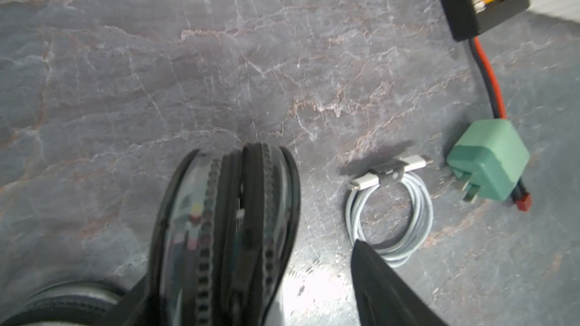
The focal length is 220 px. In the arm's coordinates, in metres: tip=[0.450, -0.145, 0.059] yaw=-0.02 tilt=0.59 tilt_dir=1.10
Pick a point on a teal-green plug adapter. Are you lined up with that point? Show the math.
Teal-green plug adapter: pixel (488, 161)
Spot straight below the gripper: (249, 220)
Gap right in the picture ~ 0.167 m
Gap up in the picture ~ 0.032 m
Picture right, in the arm's axes = (cos(yaw), sin(yaw)) = (cos(-0.02), sin(-0.02)) = (1.000, -0.020)
Picture up, in the arm's axes = (-sin(yaw), cos(yaw)) = (0.020, 1.000)
Move = gap right * picture right + gap up * picture up = 0.167 * (1.000, -0.020) + 0.032 * (0.020, 1.000) = (0.168, 0.029) m
Target = tip + move = (0.450, -0.145) + (0.168, 0.029) = (0.618, -0.116) m
Length of the move = sqrt(0.168**2 + 0.029**2) = 0.170 m
Lined up (within 0.02 m)? 0.170 >= 0.02, so no
